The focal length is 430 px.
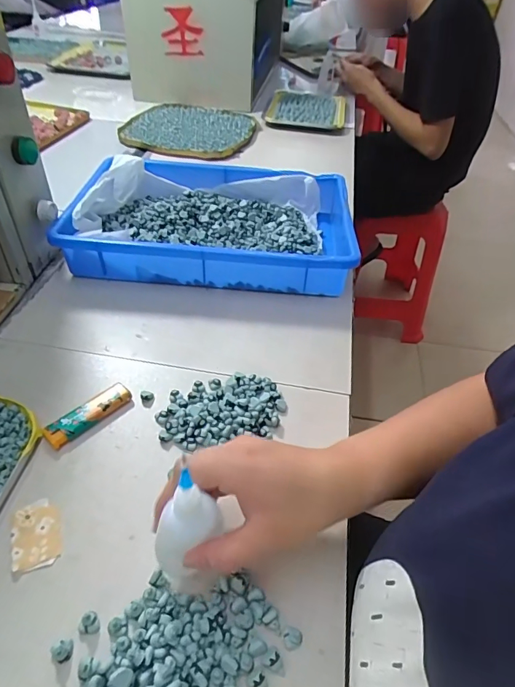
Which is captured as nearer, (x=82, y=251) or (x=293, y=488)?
(x=293, y=488)

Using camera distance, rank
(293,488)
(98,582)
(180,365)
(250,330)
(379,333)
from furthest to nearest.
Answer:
1. (379,333)
2. (250,330)
3. (180,365)
4. (98,582)
5. (293,488)

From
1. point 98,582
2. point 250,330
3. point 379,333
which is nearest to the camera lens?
point 98,582

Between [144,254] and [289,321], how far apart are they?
0.19 meters

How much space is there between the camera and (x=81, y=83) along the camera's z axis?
3.929ft

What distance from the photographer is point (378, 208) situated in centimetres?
135.9

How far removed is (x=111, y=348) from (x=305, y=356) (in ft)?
0.68

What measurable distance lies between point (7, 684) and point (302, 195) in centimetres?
63.1

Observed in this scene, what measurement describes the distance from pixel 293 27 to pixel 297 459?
1746 millimetres

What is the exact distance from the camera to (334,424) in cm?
41.8

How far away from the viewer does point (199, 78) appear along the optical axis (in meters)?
1.06

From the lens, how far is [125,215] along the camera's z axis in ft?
2.03

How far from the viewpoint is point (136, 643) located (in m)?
0.27

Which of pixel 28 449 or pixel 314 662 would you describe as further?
pixel 28 449

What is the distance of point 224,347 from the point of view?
18.39 inches

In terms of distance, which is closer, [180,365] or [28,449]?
[28,449]

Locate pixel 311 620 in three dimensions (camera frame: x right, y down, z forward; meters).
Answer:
(0.036, 0.184, 0.289)

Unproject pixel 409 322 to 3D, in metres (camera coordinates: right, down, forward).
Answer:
(0.572, -0.080, 1.634)

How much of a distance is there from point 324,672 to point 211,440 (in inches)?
7.11

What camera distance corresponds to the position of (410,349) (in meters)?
1.69

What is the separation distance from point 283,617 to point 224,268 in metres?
0.36

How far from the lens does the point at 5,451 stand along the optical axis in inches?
14.01

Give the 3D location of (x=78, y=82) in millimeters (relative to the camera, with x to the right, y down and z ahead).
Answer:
(-494, -719, 1198)
